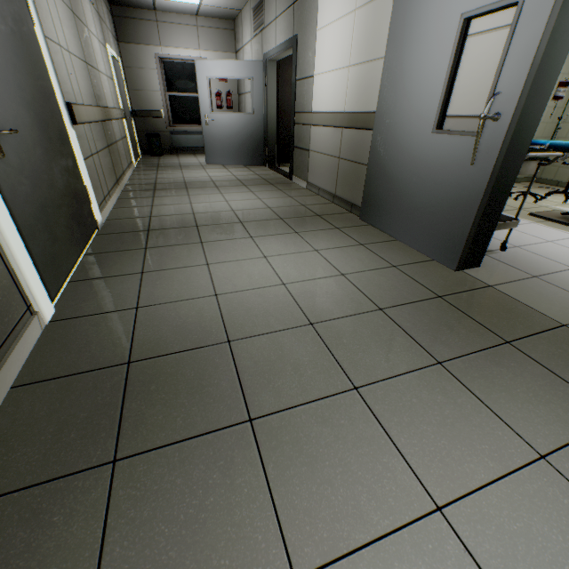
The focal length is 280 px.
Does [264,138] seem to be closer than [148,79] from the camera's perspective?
Yes

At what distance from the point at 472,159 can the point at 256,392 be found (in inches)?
82.6

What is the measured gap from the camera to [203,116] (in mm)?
6457

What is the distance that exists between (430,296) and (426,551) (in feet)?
5.00

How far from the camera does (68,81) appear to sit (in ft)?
9.28

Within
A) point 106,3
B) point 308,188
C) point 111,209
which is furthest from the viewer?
point 106,3

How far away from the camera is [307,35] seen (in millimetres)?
4199

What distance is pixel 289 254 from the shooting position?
2.59 m

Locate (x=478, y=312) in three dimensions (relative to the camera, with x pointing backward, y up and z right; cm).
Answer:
(-187, -18, 128)

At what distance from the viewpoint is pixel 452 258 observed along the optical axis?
236cm

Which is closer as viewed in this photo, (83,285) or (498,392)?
(498,392)

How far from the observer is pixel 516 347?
5.22ft

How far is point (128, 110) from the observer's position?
6.96 metres

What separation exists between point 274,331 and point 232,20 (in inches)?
382

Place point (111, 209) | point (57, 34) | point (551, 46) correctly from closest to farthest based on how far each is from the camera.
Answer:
point (551, 46) < point (57, 34) < point (111, 209)

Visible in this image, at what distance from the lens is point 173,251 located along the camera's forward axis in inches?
102

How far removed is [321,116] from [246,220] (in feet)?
6.68

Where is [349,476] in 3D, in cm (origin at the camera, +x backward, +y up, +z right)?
(-100, -67, 23)

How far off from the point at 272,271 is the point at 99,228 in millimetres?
2050

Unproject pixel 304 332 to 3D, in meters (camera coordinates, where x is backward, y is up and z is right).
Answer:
(-1.66, -0.28, 0.12)

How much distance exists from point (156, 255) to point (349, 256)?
172 centimetres

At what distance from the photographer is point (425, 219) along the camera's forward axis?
2.56 metres

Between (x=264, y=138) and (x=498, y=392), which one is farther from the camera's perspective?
(x=264, y=138)
